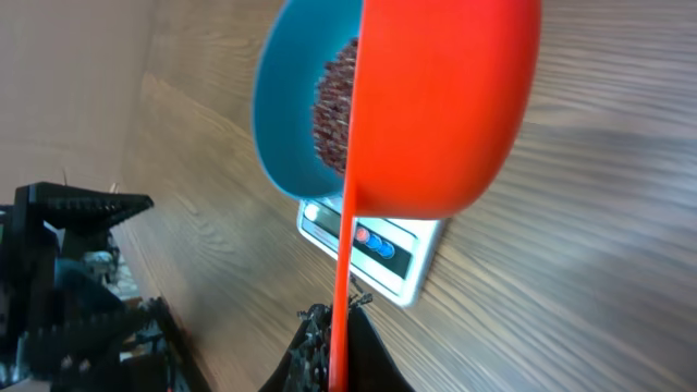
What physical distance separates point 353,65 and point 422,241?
151 millimetres

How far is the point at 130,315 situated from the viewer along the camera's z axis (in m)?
0.243

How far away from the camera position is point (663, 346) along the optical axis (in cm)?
18.7

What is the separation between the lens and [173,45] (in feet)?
2.366

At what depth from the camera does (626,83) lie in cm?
20.7

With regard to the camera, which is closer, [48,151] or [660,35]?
[660,35]

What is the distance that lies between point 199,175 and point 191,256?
13.5 cm

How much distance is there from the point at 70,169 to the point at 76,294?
726 mm

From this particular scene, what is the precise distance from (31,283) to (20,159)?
2.417 feet

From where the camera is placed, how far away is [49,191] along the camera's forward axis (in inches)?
10.60

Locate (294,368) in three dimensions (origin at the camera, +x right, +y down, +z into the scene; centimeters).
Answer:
(-0.9, 3.0, 6.1)

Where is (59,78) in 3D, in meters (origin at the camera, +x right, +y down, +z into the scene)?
(-0.622, -0.251, 0.760)

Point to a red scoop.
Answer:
[445,98]

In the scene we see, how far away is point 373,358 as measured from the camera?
0.064 m

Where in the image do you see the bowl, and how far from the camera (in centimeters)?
[274,103], 30.4 centimeters

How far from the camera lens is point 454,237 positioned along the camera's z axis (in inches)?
10.71

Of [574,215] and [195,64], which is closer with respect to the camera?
[574,215]

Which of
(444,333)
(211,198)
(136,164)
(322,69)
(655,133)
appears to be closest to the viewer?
(655,133)

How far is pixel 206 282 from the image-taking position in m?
0.541
